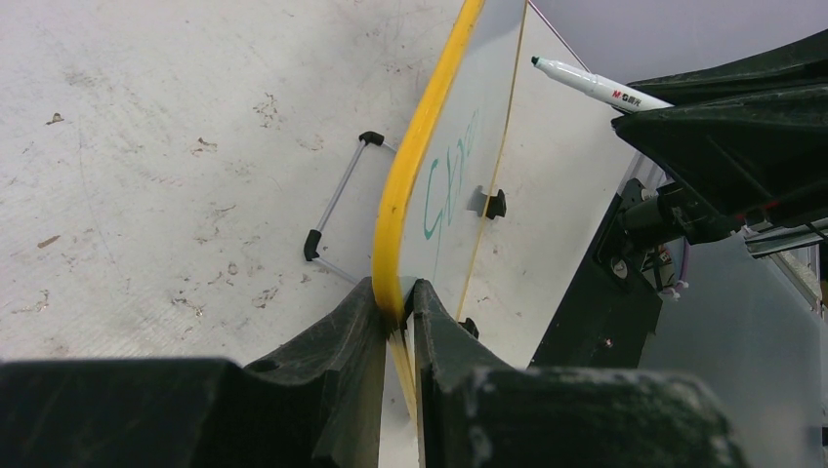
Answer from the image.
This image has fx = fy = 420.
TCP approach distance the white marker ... 0.100 m.
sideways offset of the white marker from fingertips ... Right 0.088 m.
